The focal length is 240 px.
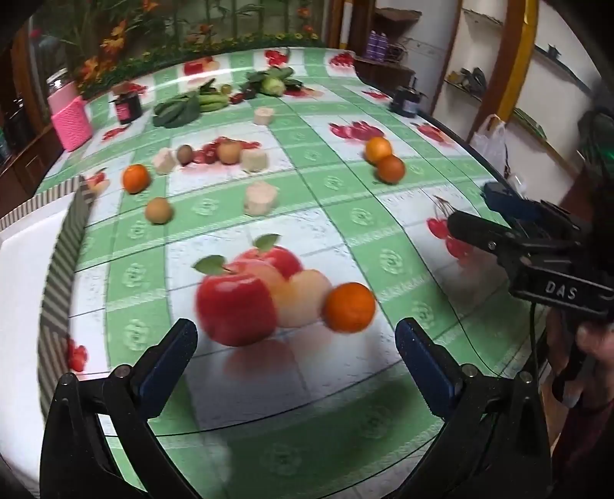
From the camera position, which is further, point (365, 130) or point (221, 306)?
point (365, 130)

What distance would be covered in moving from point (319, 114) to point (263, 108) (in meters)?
0.096

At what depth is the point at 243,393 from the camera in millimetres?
116

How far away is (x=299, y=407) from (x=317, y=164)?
0.230m

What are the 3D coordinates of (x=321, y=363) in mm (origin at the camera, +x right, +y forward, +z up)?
(16, 130, -67)

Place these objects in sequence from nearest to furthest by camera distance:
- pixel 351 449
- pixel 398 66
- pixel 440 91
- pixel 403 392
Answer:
pixel 351 449 < pixel 403 392 < pixel 440 91 < pixel 398 66

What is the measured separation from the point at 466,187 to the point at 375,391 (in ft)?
0.949

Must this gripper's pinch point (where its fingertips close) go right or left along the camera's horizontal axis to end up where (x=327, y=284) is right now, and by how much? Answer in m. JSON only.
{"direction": "right", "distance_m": 0.022}

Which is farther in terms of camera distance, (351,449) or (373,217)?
(373,217)

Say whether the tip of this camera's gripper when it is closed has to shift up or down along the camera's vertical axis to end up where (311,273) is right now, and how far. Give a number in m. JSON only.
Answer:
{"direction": "up", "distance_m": 0.020}

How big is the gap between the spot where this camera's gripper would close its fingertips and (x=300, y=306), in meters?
0.021

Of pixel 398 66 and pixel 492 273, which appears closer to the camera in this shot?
pixel 492 273

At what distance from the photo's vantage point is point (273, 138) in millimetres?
277

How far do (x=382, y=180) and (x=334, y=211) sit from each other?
0.083m

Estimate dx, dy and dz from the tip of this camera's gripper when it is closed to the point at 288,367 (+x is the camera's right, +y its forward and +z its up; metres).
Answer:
(-0.004, -0.003, -0.034)

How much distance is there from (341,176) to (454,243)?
0.136 metres

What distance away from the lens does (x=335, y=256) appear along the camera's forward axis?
17.6cm

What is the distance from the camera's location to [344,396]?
0.118 m

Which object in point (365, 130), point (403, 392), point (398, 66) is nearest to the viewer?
point (403, 392)

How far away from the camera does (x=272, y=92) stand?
376mm

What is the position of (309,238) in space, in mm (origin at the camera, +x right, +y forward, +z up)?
(11, 185, 11)

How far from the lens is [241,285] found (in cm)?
15.6

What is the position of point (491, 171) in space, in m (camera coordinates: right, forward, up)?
(0.355, 0.302, 0.145)

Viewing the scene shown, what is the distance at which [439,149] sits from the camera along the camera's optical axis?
315 mm

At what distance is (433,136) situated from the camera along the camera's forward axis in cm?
34.9

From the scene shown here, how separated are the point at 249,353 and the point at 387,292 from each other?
10.3 centimetres

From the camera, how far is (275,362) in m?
0.129
